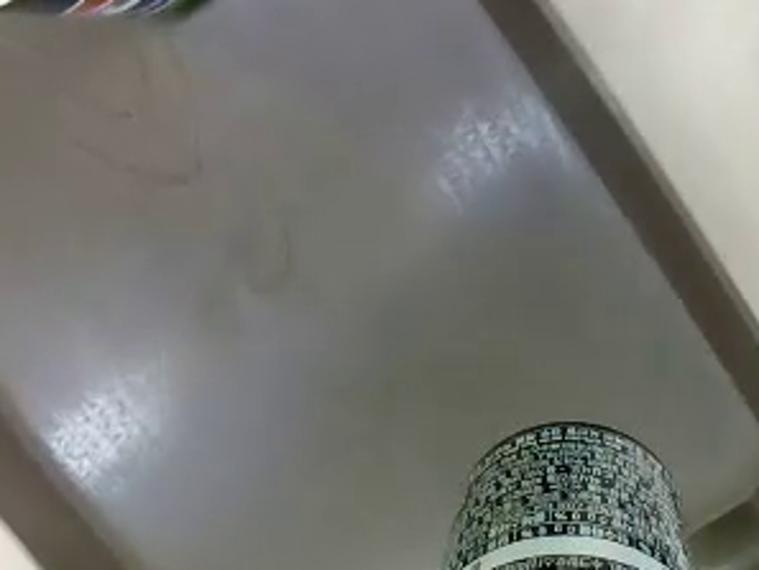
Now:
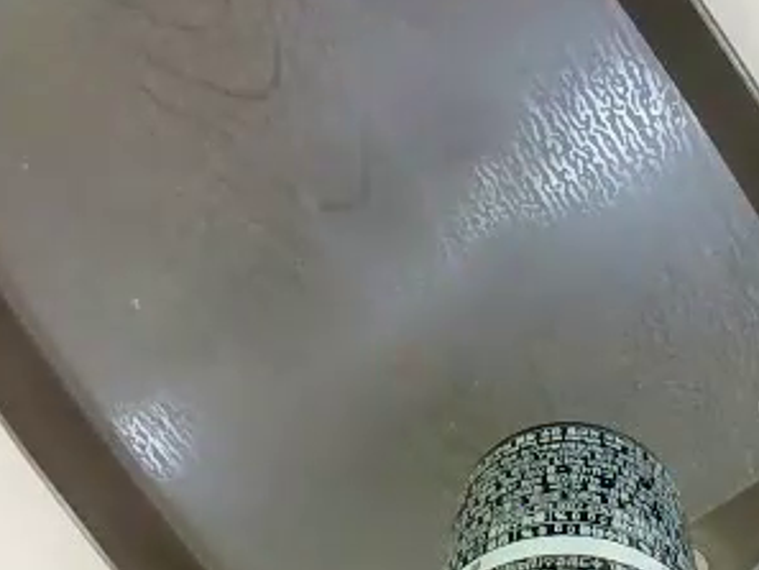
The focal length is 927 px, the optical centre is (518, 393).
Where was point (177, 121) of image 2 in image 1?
[109, 201]
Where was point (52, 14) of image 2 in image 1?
out of view
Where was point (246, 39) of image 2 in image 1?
[168, 121]
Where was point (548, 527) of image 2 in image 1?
moved
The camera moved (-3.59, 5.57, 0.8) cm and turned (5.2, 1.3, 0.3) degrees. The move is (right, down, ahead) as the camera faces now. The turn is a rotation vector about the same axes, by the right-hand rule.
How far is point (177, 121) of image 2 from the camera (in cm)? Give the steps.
Same point in image 1: (109, 201)
Lens distortion: too large to triangulate
Depth by eye ≈ 30.5 cm
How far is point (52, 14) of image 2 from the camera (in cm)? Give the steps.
Same point in image 1: out of view, so can't triangulate
Depth by eye ≈ 29.4 cm
